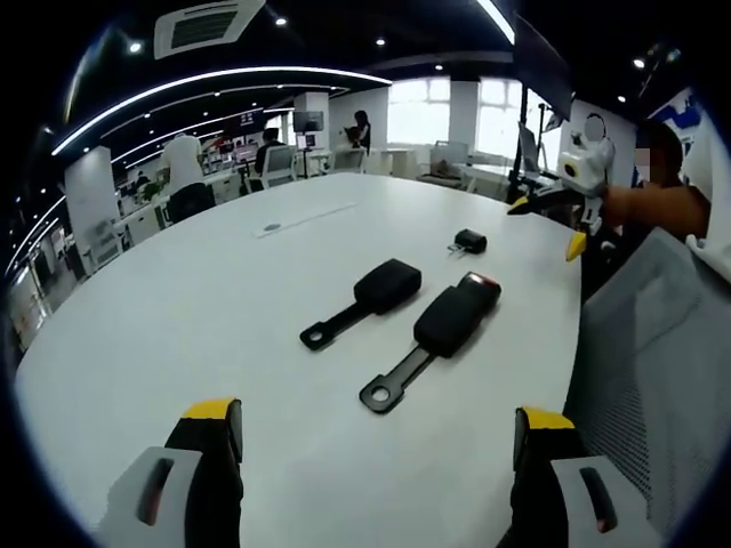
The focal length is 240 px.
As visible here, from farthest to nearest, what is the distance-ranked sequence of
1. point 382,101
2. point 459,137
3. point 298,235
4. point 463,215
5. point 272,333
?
point 382,101 > point 459,137 > point 463,215 > point 298,235 > point 272,333

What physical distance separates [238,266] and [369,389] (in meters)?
0.31

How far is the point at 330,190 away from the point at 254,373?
2.369 ft

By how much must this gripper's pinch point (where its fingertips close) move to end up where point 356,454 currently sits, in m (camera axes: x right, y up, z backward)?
(-0.018, -0.059, -0.029)

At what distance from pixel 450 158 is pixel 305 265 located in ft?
10.80

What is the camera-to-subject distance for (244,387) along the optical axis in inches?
7.26

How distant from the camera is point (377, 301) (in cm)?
26.0

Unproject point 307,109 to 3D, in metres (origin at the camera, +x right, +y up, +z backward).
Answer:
(-1.661, 4.372, -4.426)

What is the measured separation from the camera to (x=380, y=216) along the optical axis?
1.754 ft

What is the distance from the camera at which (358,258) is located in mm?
373

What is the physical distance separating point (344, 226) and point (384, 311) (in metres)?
0.28

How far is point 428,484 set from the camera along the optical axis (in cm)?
12.4

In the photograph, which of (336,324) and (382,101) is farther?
(382,101)

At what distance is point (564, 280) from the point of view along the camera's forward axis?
332mm

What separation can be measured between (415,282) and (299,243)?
244 mm

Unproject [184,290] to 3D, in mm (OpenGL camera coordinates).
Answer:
(-317, 1, -306)

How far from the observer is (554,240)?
48.1 cm

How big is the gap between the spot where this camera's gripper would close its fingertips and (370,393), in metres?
0.07

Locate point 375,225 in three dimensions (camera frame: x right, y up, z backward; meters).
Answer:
(-0.004, 0.136, -0.490)

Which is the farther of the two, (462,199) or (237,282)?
(462,199)

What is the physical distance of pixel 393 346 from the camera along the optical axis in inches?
9.09

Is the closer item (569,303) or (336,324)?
(336,324)

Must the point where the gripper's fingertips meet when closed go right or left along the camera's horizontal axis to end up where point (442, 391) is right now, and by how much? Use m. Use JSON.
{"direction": "right", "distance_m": 0.052}

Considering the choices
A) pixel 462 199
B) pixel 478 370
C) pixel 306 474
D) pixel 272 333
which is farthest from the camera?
pixel 462 199

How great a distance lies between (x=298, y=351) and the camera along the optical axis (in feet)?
0.74

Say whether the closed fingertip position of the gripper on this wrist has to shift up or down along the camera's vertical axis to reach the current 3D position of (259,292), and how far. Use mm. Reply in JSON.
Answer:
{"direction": "up", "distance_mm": 56}

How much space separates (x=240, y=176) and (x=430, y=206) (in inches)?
96.26
